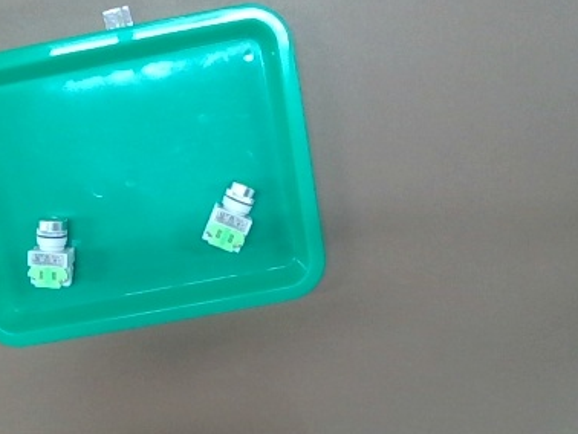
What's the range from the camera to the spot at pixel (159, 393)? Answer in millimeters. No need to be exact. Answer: 588
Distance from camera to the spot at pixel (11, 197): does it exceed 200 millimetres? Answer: Yes
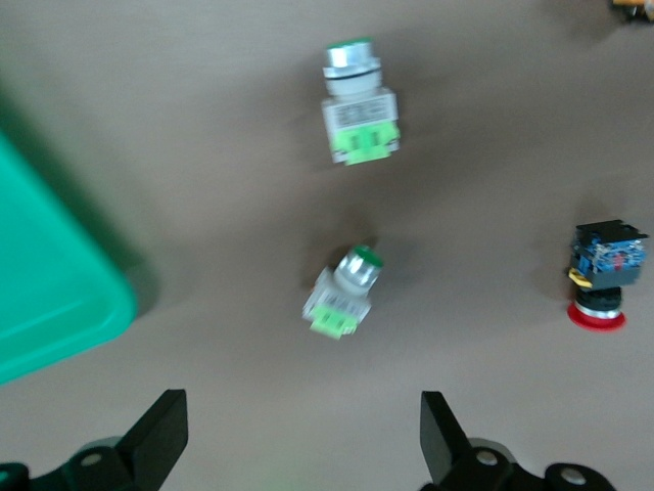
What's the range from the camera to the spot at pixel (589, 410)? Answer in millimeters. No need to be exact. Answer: 387
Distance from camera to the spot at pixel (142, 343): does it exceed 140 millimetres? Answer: Yes
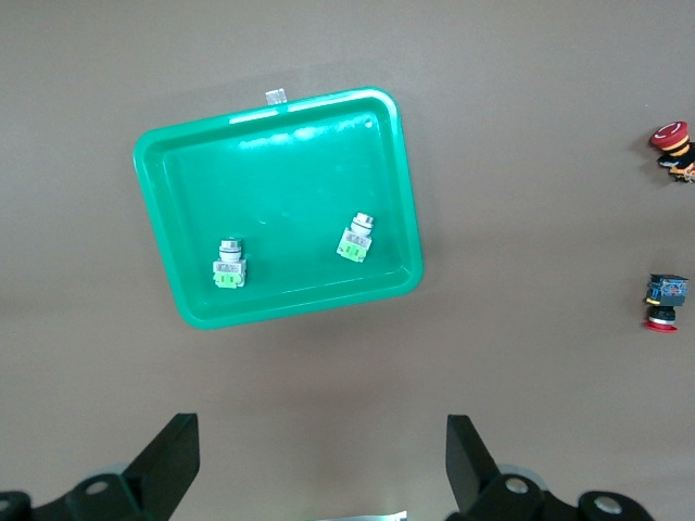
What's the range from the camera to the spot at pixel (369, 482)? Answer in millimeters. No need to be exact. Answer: 662
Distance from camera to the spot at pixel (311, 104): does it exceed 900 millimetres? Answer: No
